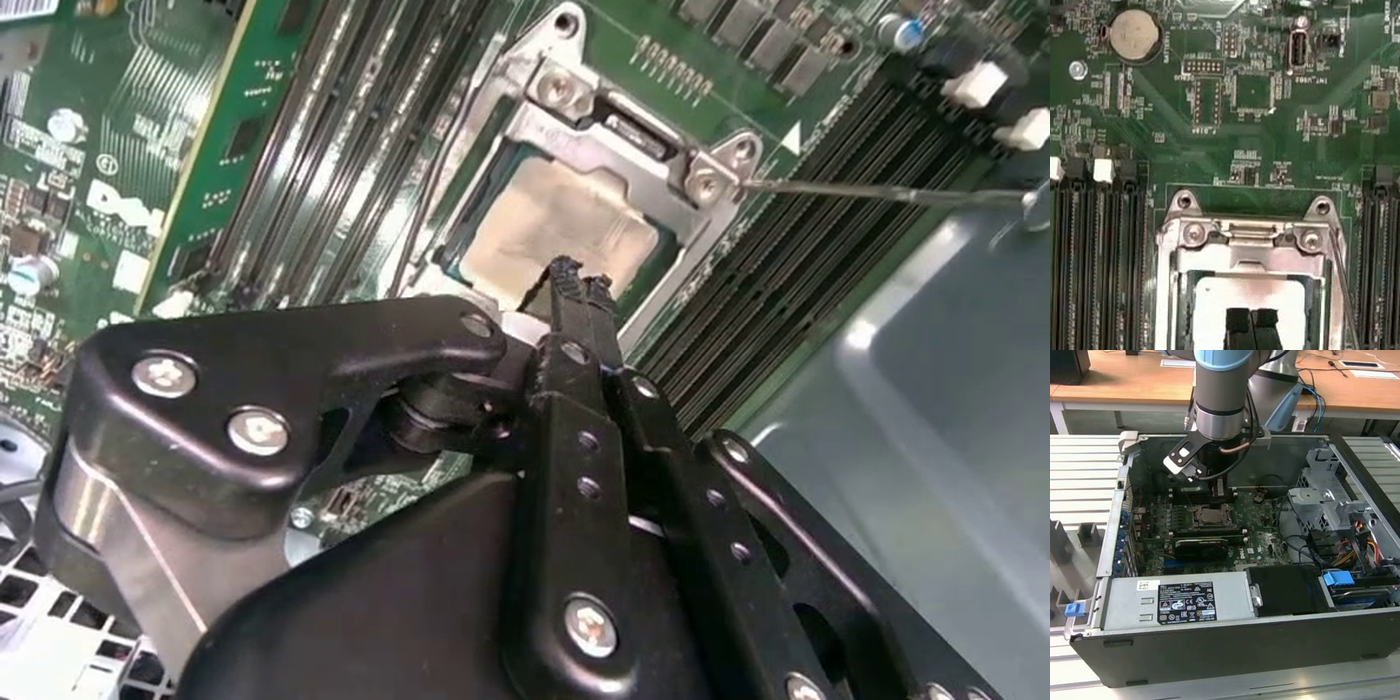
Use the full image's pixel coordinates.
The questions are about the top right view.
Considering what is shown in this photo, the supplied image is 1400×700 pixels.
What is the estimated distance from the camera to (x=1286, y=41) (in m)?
0.19

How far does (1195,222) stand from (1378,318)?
8.3cm

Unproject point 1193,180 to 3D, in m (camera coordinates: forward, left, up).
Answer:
(0.191, 0.013, -0.002)

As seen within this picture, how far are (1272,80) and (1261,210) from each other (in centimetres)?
5.3

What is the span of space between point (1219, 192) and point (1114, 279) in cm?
5.5

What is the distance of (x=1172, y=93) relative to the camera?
0.19 m

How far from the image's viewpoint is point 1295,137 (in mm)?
189

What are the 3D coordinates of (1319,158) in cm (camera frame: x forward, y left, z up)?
(18.9, -3.8, 0.7)

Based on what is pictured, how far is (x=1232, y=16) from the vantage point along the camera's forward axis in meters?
0.19

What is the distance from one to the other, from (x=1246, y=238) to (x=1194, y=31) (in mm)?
86

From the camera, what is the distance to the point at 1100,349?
196 millimetres

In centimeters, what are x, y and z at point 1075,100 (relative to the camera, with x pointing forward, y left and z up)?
(19.1, 6.2, 3.1)

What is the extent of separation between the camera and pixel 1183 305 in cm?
19.2

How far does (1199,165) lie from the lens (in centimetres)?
19.1

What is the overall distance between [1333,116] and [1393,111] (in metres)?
0.02

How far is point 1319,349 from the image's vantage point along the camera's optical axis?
188 millimetres

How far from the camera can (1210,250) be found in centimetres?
18.6

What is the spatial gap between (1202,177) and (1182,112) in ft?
0.09
